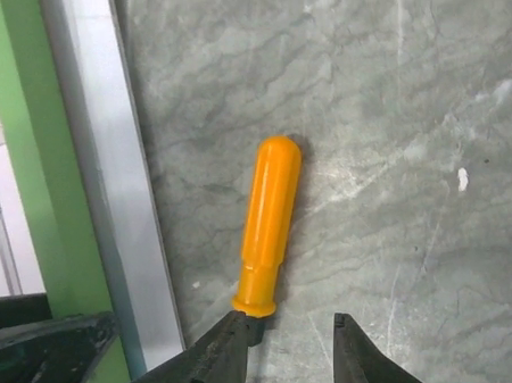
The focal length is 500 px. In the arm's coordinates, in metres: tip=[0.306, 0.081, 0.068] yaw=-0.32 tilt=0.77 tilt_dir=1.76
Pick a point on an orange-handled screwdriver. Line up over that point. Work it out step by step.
Orange-handled screwdriver: at (279, 152)
Where the gripper would land: (355, 279)
Offset right in the image ≈ -0.026 m
Offset up in the image ≈ 0.050 m
Image right, in the arm's axes = (cos(yaw), sin(yaw)) = (cos(-0.32), sin(-0.32)) = (0.949, -0.315)
Image up, in the arm's axes = (-sin(yaw), cos(yaw)) = (0.315, 0.949)
Move = offset right × image right + offset up × image up = -0.026 × (0.949, -0.315) + 0.050 × (0.315, 0.949) = (-0.009, 0.056) m
Target = tip + move = (0.306, 0.081) + (-0.009, 0.056) = (0.297, 0.137) m
Length of the move = √((-0.009)² + 0.056²) = 0.057 m
Lined up before moving (within 0.02 m)? 0.057 ≥ 0.02, so no
